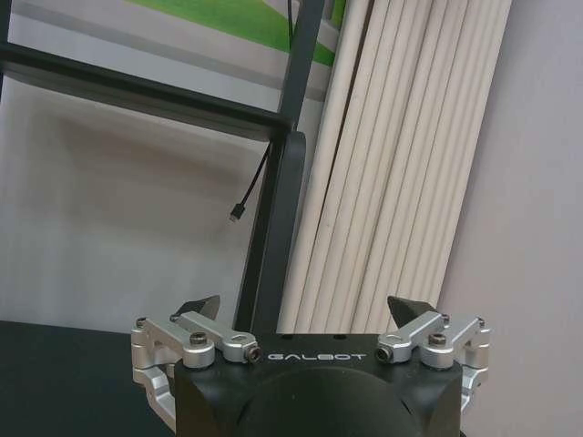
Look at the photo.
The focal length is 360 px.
1. Along the viewing direction, how far away is the pale curtain near (400, 155)?
Options: 1359 mm | 761 mm
761 mm
2. distance camera the spot at pixel (552, 74)
Options: 1243 mm | 693 mm | 387 mm
693 mm
3. Guess how far the spot at pixel (32, 100) is from the lens.
Options: 1004 mm | 700 mm
700 mm
